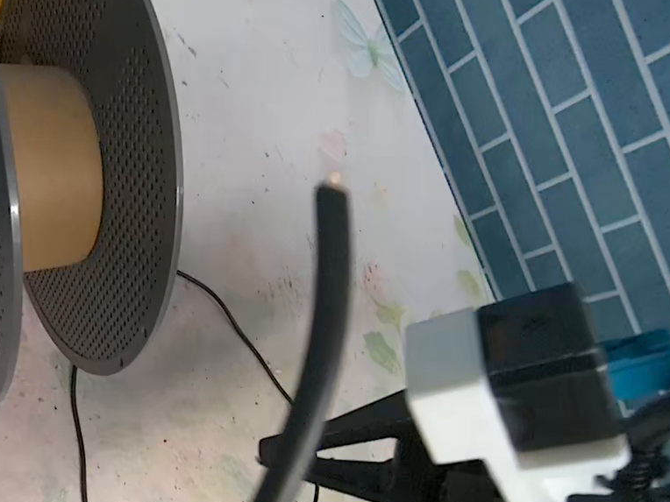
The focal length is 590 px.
Input: Find the depth of point (374,102). Use cm.
Output: 67.0cm
Input: Find the depth of point (416,243). Use cm.
Output: 65.1cm
Input: Find the depth of point (285,178). Use cm.
Output: 54.4cm
Input: Find the depth of point (458,202). Use cm.
Output: 79.8cm
Input: Find the depth of point (636,243). Use cm.
Output: 69.9cm
Input: Find the depth of point (103,309). Use cm.
Output: 27.1cm
Input: Estimate the distance from the camera to point (549,129). Use cm.
Output: 72.1cm
Input: Judging from the image, how far is point (549,129) from point (636,243)? Use cm.
Output: 13.8cm
